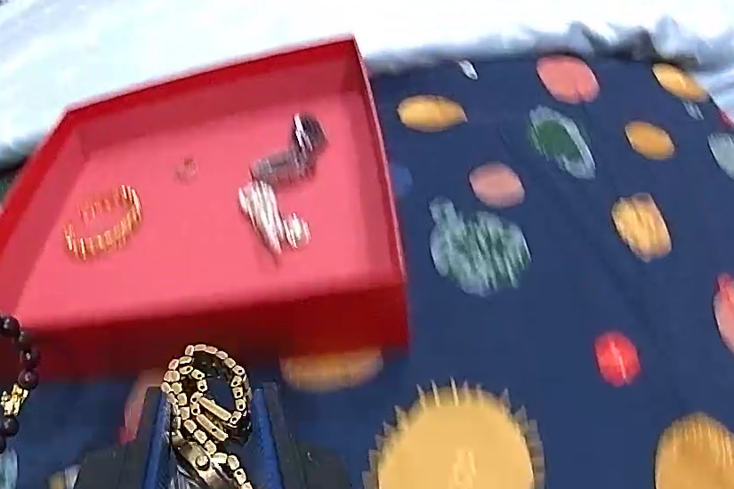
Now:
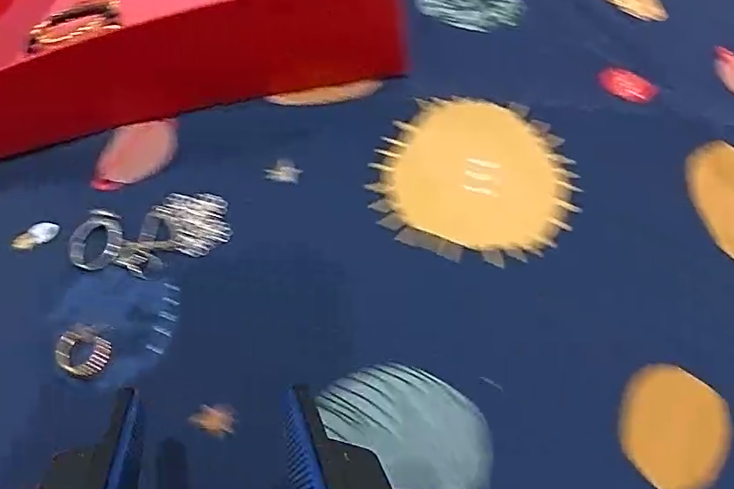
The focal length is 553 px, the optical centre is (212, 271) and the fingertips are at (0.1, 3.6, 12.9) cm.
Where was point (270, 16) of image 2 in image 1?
[286, 311]
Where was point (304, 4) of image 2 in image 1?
[318, 305]
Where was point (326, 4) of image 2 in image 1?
[338, 302]
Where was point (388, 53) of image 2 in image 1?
[394, 333]
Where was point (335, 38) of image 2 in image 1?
[346, 325]
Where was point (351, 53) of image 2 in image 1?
[360, 331]
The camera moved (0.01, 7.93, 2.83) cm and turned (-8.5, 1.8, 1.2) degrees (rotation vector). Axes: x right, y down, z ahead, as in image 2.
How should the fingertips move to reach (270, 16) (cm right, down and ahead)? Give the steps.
Same point in image 1: (286, 311)
Lens distortion: too large to triangulate
Depth by eye ≈ 19.3 cm
Right of the camera ≈ 2.2 cm
Down from the camera ≈ -9.7 cm
From the fingertips = (right, down, depth) - fingertips = (2.2, -9.7, 19.3) - (0.1, 3.6, 12.9) = (2.1, -13.3, 6.4) cm
Between the fingers? no
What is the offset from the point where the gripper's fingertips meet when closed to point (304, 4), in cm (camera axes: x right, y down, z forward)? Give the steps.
Same point in image 1: (318, 305)
Lens distortion: too large to triangulate
Depth by eye ≈ 18.6 cm
Right of the camera ≈ 3.4 cm
Down from the camera ≈ -9.9 cm
From the fingertips = (right, down, depth) - fingertips = (3.4, -9.9, 18.6) - (0.1, 3.6, 12.9) = (3.3, -13.5, 5.7) cm
Between the fingers? no
